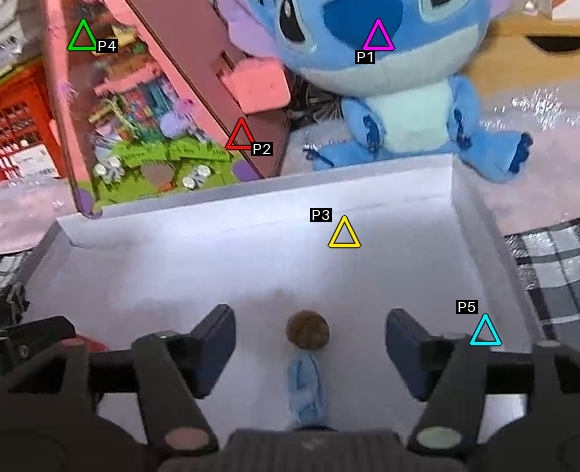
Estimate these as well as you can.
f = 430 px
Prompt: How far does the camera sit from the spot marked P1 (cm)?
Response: Around 22.5 centimeters

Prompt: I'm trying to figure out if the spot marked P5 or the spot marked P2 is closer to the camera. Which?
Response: The spot marked P5

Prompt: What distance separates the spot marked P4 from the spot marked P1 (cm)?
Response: Around 21.1 centimeters

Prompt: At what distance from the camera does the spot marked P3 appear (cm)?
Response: Around 26.3 centimeters

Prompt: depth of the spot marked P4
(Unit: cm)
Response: Around 26.7 centimeters

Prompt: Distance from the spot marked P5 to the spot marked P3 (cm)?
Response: Around 10.7 centimeters

